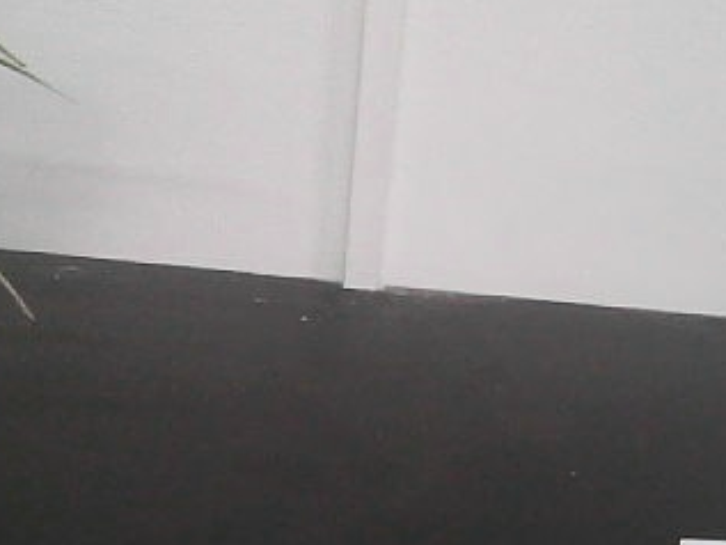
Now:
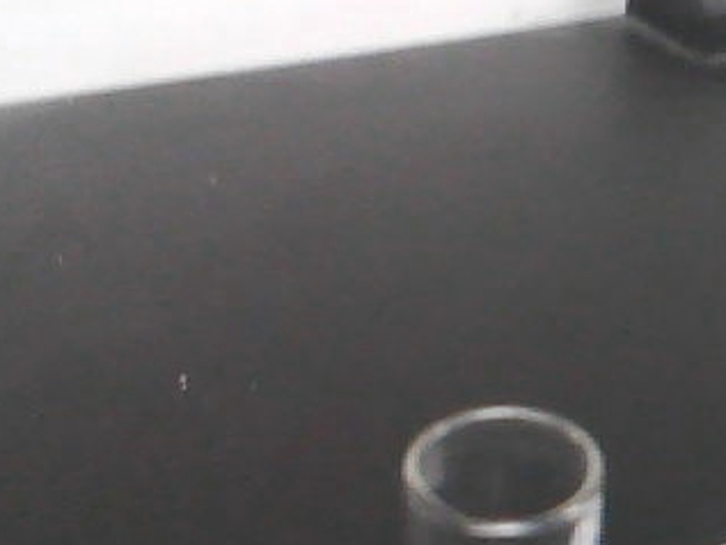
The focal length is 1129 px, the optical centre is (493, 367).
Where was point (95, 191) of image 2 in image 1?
[519, 357]
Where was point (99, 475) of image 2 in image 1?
[520, 508]
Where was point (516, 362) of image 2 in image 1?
out of view
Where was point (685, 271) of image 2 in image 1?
out of view
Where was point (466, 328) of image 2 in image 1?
out of view
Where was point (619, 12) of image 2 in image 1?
out of view
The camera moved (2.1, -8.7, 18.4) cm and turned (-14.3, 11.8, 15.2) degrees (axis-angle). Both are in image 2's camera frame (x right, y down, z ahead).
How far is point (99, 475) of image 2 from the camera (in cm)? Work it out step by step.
Match in image 1: (520, 508)
Lens distortion: small
With the camera's turn undone = (520, 508) rotated by (14.3, -11.8, -15.2) degrees = (286, 246)
Disparity in y = 246 - 475 = -229 px
Pixels from centre = 246 - 367 = -121 px
Depth = (focal length * move down - pixels from centre * move ahead) / disparity = (1129 * (-8.7) - (-121) * 18.4) / (-229) = (-9822.3 - (-2226.4)) / (-229) = -7595.9 / (-229) = 33.2 cm
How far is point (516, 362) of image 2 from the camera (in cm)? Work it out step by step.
Match in image 1: out of view, so can't triangulate
Depth: about 38.6 cm
